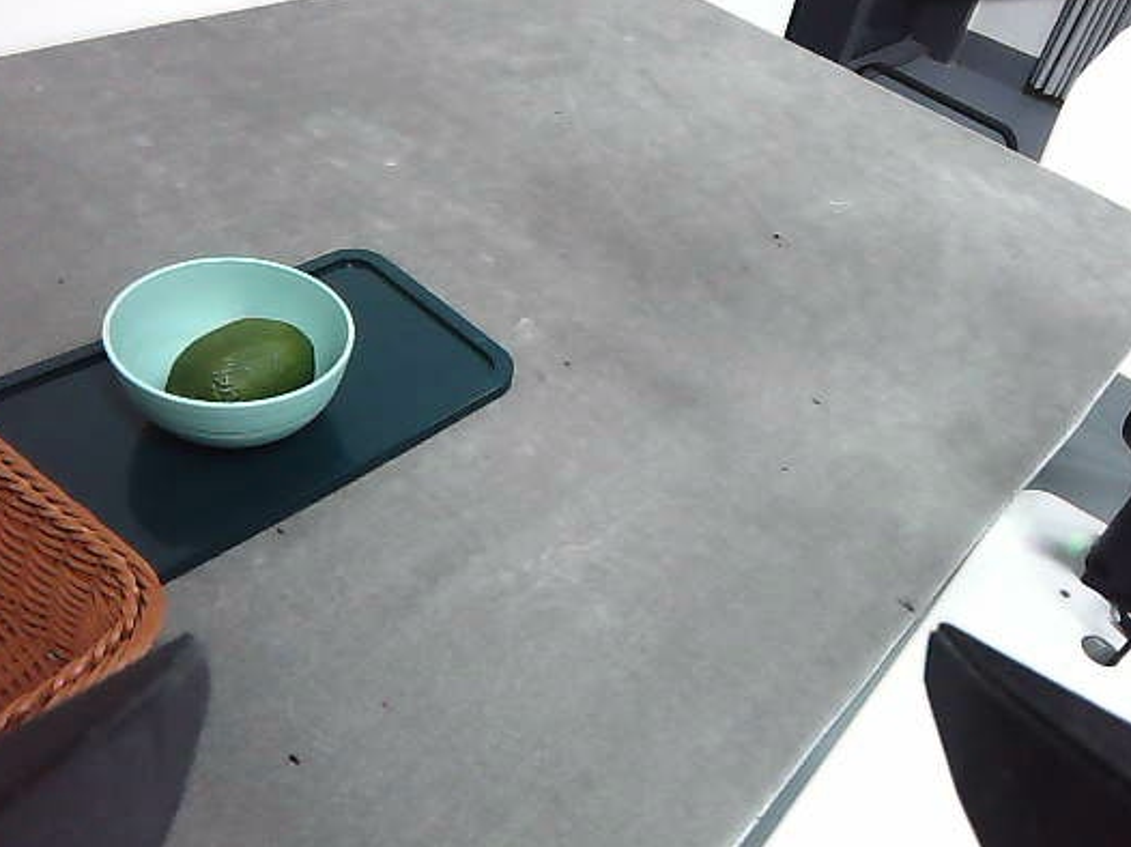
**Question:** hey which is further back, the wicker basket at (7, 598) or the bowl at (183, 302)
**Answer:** The bowl is more distant.

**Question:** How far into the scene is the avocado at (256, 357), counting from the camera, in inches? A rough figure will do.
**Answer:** I'd say 21 inches.

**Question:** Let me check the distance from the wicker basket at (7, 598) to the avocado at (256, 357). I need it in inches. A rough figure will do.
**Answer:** About 7 inches apart.

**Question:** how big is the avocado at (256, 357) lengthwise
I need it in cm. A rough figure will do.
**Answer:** Probably 7 centimetres.

